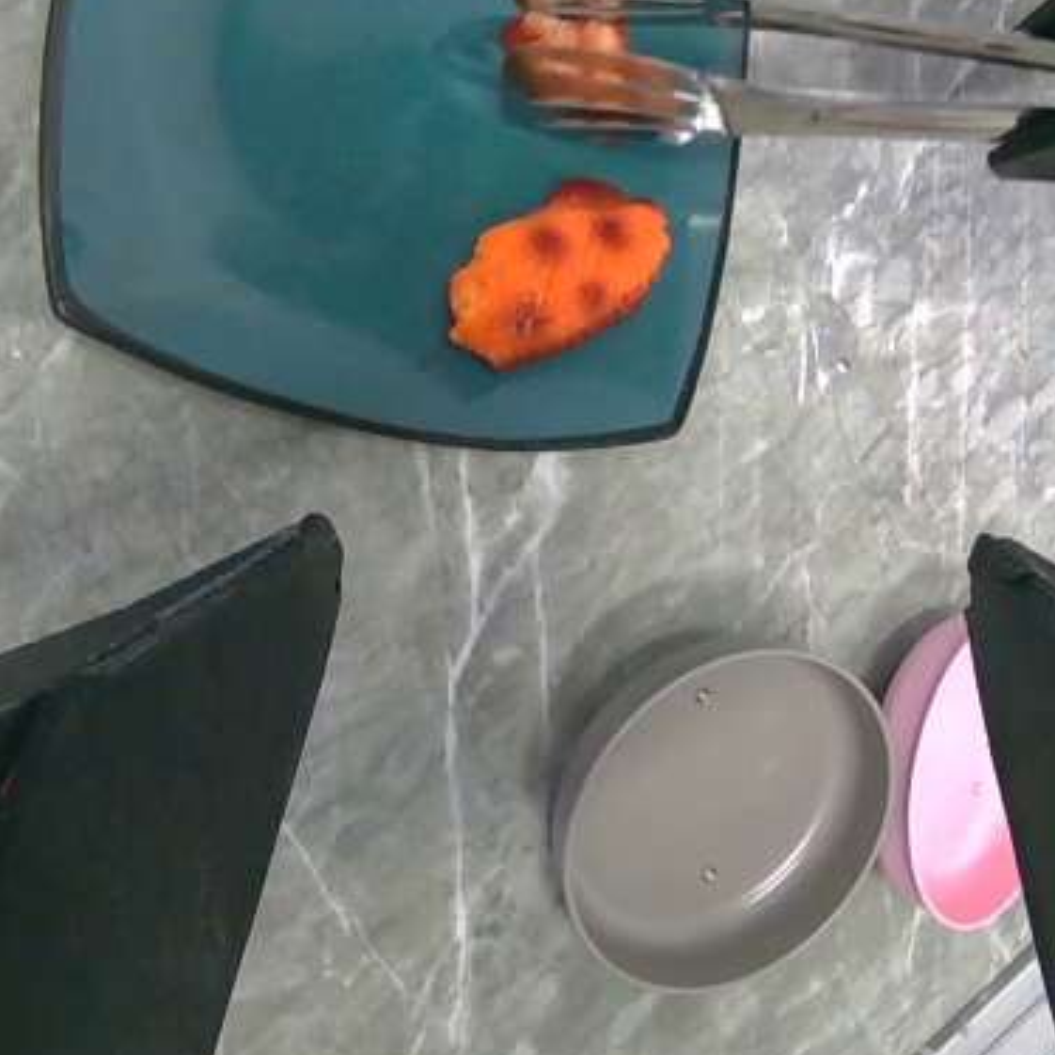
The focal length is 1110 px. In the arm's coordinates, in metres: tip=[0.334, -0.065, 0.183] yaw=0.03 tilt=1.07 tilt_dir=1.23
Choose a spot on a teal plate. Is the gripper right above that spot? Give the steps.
Teal plate: pixel (246, 80)
Going straight down, the gripper lands at: (313, 526)
Offset right in the image ≈ -0.027 m
Offset up in the image ≈ 0.110 m
Image right, in the arm's axes = (cos(yaw), sin(yaw)) = (cos(0.03), sin(0.03)) = (1.000, 0.030)
Image up, in the arm's axes = (-sin(yaw), cos(yaw)) = (-0.030, 1.000)
Move = offset right × image right + offset up × image up = -0.027 × (1.000, 0.030) + 0.110 × (-0.030, 1.000) = (-0.030, 0.109) m
Target = tip + move = (0.334, -0.065) + (-0.030, 0.109) = (0.304, 0.044) m
Length of the move = √((-0.030)² + 0.109²) = 0.113 m
Lined up (within 0.02 m)? 0.113 ≥ 0.02, so no
